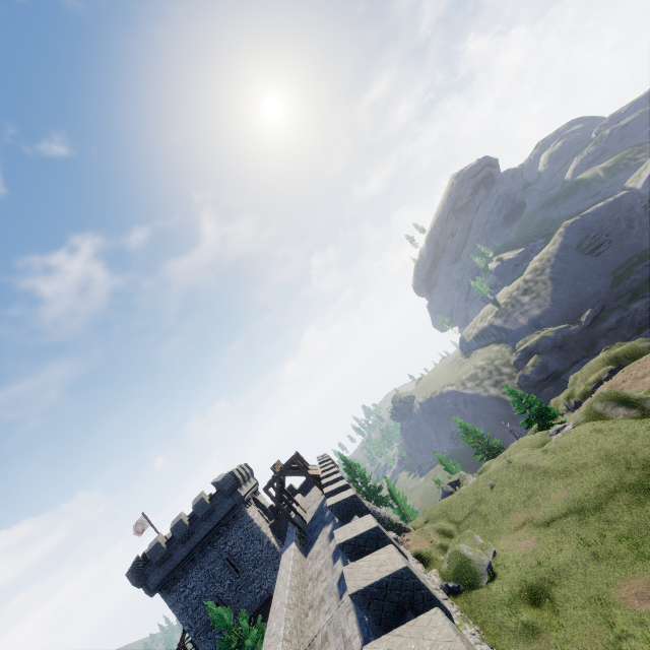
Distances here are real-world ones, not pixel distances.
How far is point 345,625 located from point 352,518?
3810 mm

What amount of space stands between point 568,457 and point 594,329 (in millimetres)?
66686

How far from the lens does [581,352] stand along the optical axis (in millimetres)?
77000

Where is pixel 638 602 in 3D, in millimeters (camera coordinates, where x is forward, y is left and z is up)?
(16281, -15696, -13915)

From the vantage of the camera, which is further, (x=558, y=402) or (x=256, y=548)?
(x=558, y=402)

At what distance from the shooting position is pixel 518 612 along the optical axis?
1870 cm

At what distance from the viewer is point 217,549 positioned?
3061 cm

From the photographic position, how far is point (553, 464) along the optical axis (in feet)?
92.6

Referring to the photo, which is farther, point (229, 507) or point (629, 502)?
point (229, 507)

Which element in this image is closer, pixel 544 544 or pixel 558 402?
pixel 544 544

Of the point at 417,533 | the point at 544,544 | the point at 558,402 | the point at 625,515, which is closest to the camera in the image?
the point at 625,515

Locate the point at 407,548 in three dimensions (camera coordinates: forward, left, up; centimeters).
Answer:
(3052, -777, -2103)

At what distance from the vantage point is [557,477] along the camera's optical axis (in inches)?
1050

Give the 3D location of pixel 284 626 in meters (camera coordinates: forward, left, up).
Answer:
(10.92, 1.35, -10.12)

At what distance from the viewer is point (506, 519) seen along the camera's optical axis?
27781mm

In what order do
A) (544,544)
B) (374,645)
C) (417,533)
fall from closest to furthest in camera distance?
(374,645) → (544,544) → (417,533)

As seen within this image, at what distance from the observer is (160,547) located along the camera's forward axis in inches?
1165

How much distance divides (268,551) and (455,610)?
17.5m

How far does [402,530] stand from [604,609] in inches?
779

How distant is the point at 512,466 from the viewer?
32969 mm

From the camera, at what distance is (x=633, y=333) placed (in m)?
73.2

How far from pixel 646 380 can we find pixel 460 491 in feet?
87.0

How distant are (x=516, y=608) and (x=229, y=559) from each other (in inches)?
939
